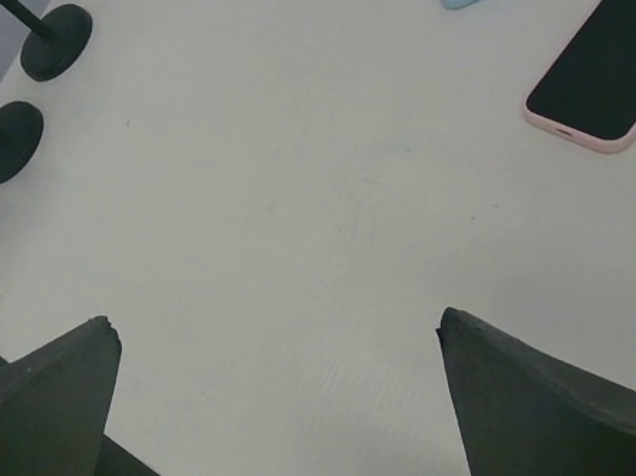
farther from lens, the point at (128, 356) or the point at (351, 384): point at (128, 356)
measured distance the point at (128, 356) to the point at (564, 286) (centimetres): 33.8
the point at (259, 85) depth estimate (centimetres): 52.5
distance from camera to the point at (191, 380) (centimetres): 42.6
the point at (351, 384) to the point at (191, 380) dist (centimetres): 13.2
